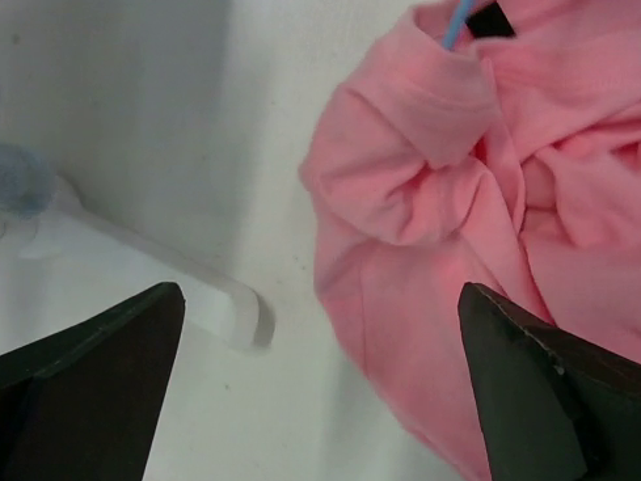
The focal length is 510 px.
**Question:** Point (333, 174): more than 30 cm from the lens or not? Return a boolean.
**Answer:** False

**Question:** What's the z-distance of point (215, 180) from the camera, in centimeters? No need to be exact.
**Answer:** 31 cm

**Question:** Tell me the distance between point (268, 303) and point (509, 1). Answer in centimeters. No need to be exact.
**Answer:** 20 cm

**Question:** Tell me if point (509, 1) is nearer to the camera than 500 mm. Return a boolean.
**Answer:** True

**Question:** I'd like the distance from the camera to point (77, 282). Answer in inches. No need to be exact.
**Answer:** 15 in

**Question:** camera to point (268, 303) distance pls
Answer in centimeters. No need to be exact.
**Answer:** 31 cm

